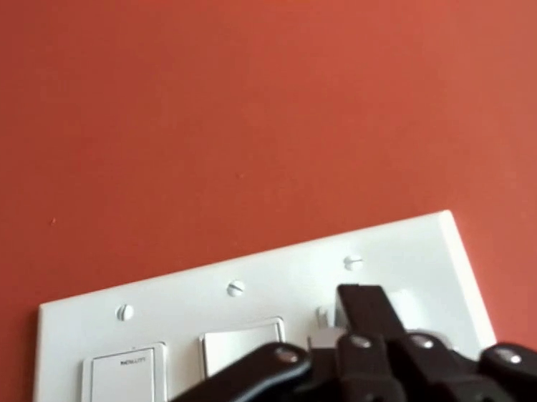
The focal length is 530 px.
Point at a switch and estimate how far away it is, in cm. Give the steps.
Location: (227, 344)
Edge pixels: (203, 355), (284, 337)
Span in the image = √((284 - 203)² + (355 - 337)²) = 83 px
True span ≈ 3.1 cm
Distance = focal length × true span / span in the image = 530 × 3.1 / 83 = 19.8 cm
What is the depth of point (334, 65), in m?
0.229
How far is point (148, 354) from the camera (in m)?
0.204
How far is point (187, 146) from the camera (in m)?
0.233
